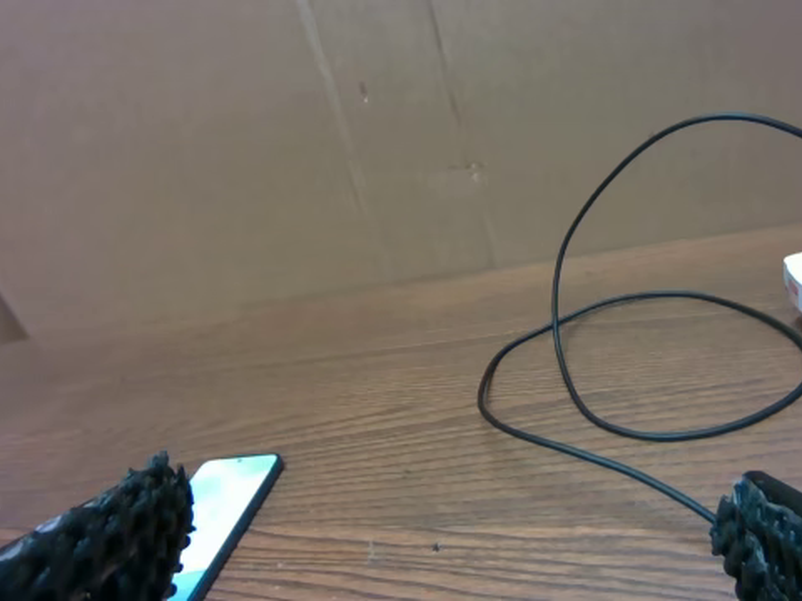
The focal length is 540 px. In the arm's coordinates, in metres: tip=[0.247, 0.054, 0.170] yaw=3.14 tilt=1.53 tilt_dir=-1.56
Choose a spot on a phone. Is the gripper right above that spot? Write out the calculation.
Phone: at (231, 483)
Spot straight below the gripper: below the picture
Error right in the picture ≈ -0.233 m
Error up in the picture ≈ 0.229 m
Picture right, in the arm's axes = (cos(yaw), sin(yaw)) = (cos(3.14), sin(3.14)) = (-1.000, 0.002)
Picture up, in the arm's axes = (-sin(yaw), cos(yaw)) = (-0.002, -1.000)
Move = error right × picture right + error up × picture up = -0.233 × (-1.000, 0.002) + 0.229 × (-0.002, -1.000) = (0.233, -0.229) m
Target = tip + move = (0.247, 0.054) + (0.233, -0.229) = (0.480, -0.175) m
Distance to move = √(0.233² + (-0.229)²) = 0.327 m
Lined up (within 0.02 m)? 0.327 ≥ 0.02, so no
